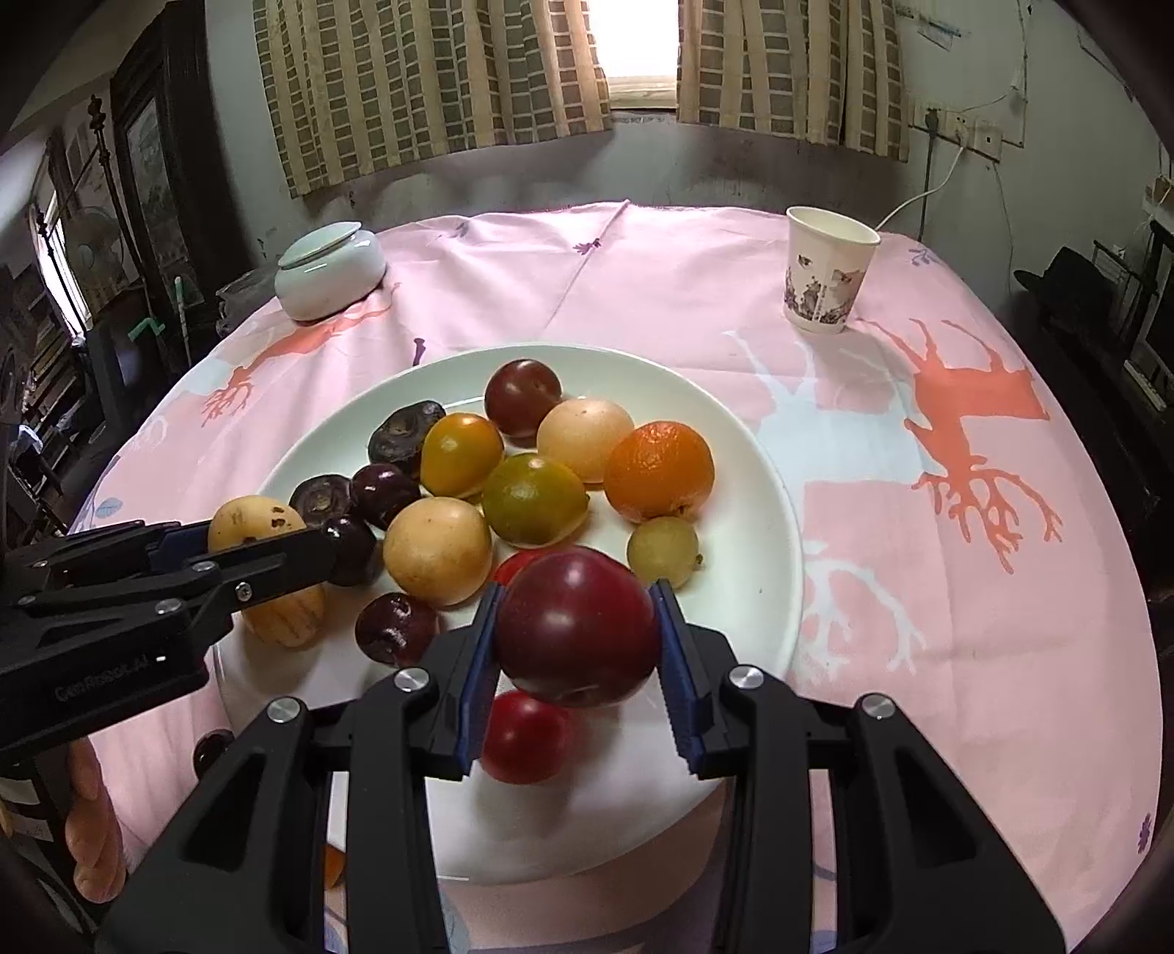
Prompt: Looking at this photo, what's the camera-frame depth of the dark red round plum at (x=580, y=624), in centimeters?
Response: Close to 9.3 centimeters.

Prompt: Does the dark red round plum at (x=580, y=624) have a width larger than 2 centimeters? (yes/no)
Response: yes

